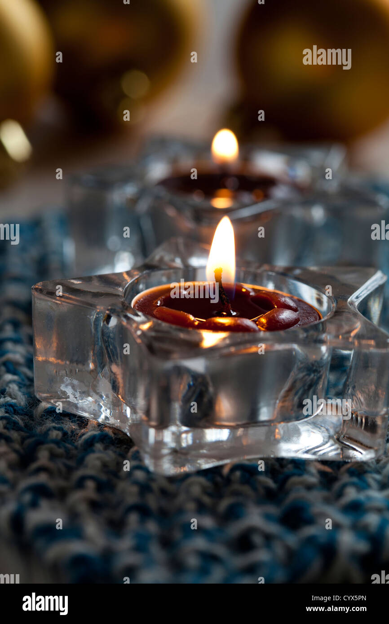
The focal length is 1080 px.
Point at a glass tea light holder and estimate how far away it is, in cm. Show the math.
Position in the image: (225, 186)
Edges: (139, 201), (341, 168)
Span in the image = √((341 − 139)² + (201 − 168)²) = 205 px
True span ≈ 5.6 cm
Depth = focal length × true span / span in the image = 1080 × 5.6 / 205 = 29.5 cm
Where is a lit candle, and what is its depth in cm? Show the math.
Position in the image: (224, 297)
Edges: (140, 293), (320, 314)
Span in the image = √((320 − 140)² + (314 − 293)²) = 181 px
True span ≈ 3.6 cm
Depth = focal length × true span / span in the image = 1080 × 3.6 / 181 = 21.5 cm
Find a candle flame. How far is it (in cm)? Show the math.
Position in the image: (222, 252)
Edges: (223, 281), (225, 217)
Span in the image = √((225 − 223)² + (281 − 217)²) = 64 px
True span ≈ 1.3 cm
Depth = focal length × true span / span in the image = 1080 × 1.3 / 64 = 21.9 cm
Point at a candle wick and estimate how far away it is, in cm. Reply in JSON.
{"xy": [223, 292], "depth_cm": 20.7}
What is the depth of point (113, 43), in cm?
36.0
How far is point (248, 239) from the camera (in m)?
0.28
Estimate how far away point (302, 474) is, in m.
0.20
